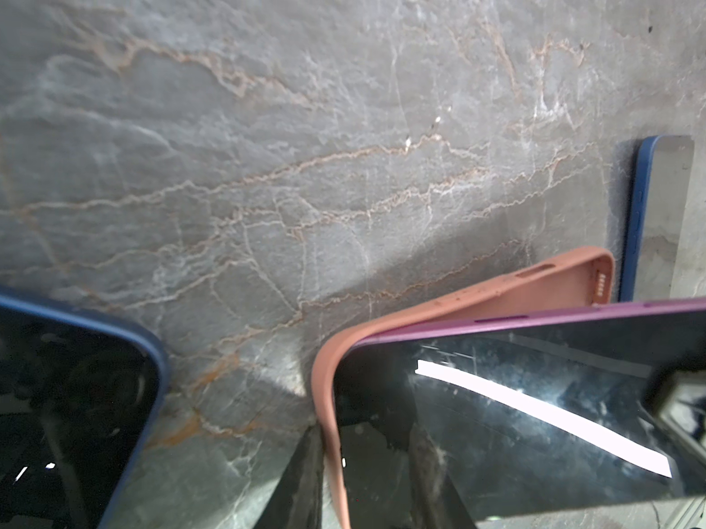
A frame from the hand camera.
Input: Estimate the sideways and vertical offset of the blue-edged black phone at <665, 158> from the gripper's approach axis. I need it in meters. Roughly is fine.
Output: 0.19 m to the right, then 0.06 m up.
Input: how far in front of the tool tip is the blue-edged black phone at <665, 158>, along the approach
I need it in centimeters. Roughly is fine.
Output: 14 cm.
